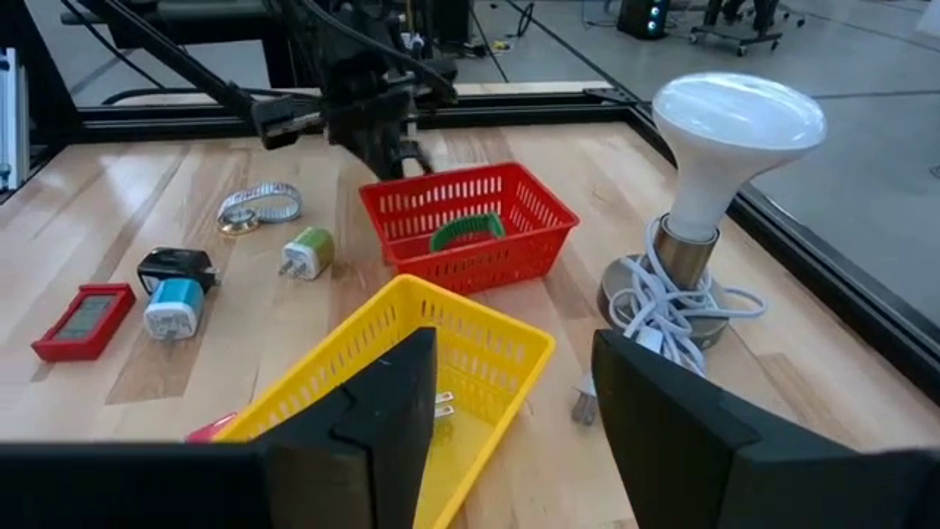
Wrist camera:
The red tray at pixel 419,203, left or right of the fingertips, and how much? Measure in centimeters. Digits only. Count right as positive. -5.7
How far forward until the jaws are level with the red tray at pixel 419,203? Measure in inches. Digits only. 12.8
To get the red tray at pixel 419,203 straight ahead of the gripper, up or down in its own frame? down
